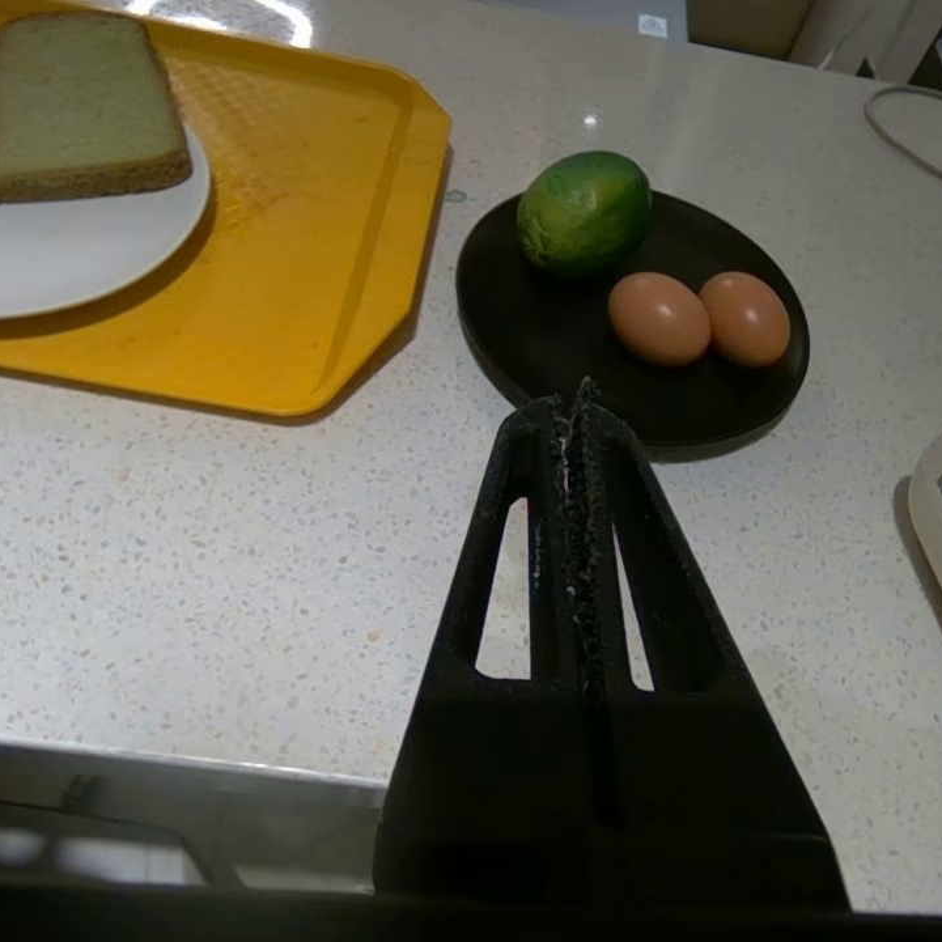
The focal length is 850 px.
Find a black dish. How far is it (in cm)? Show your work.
Pixel: (533, 315)
Endpoints: (461, 255), (805, 370)
Size in the image = √((805 - 461)² + (370 - 255)²) = 363 px
Real size ≈ 20.1 cm
Distance = focal length × real size / size in the image = 850 × 20.1 / 363 = 47.1 cm
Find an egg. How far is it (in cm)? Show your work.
Pixel: (661, 322)
Endpoints: (610, 294), (709, 343)
Size in the image = √((709 - 610)² + (343 - 294)²) = 110 px
Real size ≈ 5.8 cm
Distance = focal length × real size / size in the image = 850 × 5.8 / 110 = 44.8 cm
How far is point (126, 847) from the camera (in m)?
0.839
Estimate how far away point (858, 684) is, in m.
0.388
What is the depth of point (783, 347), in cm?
44.8
